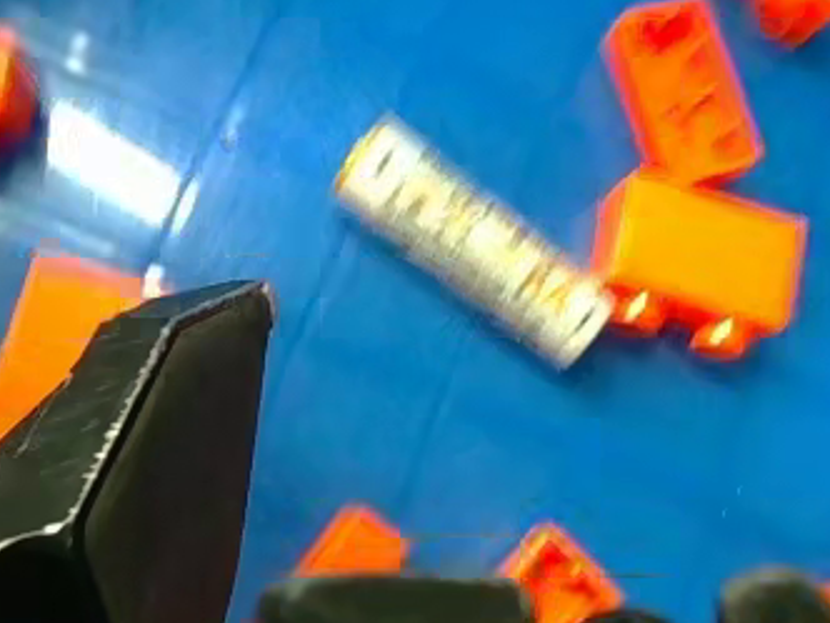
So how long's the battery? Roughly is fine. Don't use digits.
five centimetres
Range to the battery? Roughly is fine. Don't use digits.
sixteen centimetres
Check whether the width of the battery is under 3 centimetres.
yes
